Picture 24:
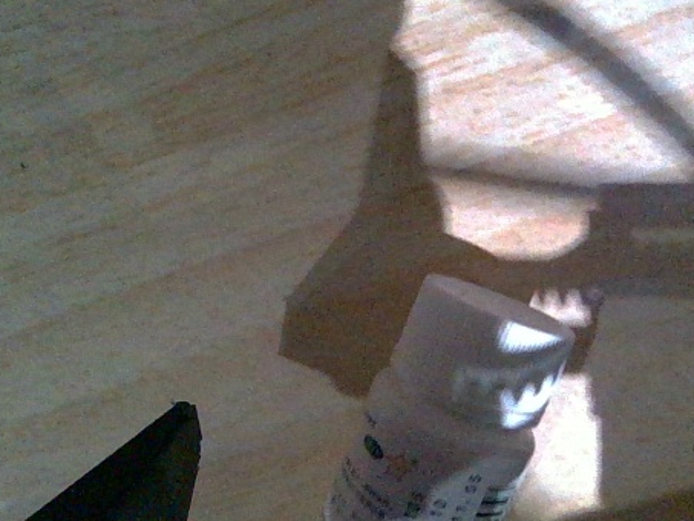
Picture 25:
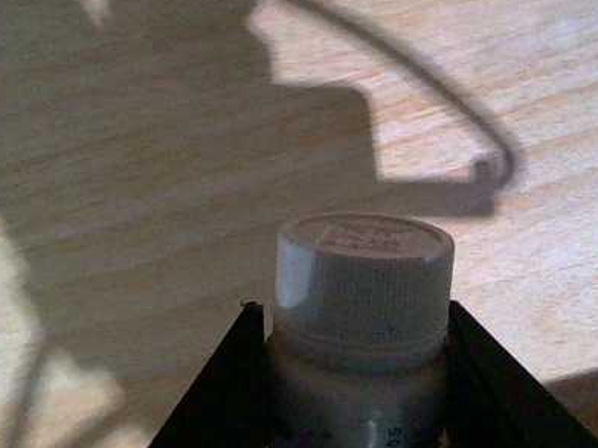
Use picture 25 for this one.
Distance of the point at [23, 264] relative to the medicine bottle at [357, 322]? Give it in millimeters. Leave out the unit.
166
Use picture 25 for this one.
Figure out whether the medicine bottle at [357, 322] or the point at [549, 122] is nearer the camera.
medicine bottle at [357, 322]
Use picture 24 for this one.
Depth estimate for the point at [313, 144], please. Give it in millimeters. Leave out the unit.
118
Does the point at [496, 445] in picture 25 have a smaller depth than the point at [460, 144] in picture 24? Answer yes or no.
yes
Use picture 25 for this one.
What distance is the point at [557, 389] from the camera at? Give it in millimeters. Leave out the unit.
204
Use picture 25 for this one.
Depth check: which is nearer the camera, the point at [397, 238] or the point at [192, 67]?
point at [397, 238]
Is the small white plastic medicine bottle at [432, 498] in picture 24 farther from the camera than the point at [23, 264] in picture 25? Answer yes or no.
no
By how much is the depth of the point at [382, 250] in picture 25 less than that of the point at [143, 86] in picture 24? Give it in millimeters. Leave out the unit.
35
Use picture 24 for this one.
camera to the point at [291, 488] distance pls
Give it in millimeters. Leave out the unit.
128
